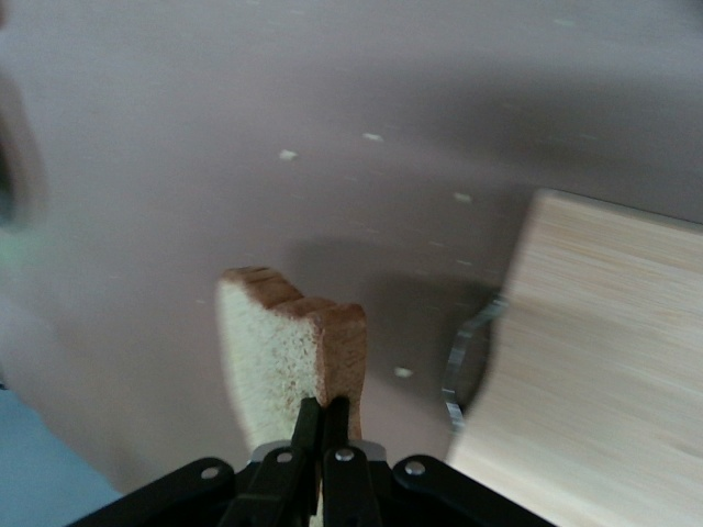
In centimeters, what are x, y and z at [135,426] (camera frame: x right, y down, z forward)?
(-31.6, 23.4, 61.0)

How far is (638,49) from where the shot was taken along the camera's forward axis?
0.18 metres

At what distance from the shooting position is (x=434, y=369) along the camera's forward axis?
0.29 metres

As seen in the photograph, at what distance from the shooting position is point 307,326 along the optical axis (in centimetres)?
14.8

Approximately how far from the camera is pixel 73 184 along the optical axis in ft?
1.48

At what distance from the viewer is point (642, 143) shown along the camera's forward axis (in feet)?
0.62

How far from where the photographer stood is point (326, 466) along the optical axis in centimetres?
11.1

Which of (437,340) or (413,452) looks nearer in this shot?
(437,340)

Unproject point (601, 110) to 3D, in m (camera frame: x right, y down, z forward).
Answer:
(0.113, -0.071, 0.192)

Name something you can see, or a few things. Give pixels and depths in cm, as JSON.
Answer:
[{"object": "slice", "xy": [288, 349], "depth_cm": 16.4}]

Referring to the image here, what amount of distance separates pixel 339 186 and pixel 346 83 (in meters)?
0.06

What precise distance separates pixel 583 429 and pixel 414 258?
0.454ft

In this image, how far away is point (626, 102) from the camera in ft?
0.61

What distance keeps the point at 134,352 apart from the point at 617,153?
0.54m

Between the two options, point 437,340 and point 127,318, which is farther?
point 127,318

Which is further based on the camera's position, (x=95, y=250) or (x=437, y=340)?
(x=95, y=250)

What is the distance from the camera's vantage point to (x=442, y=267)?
0.26 meters

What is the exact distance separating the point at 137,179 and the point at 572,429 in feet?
1.30
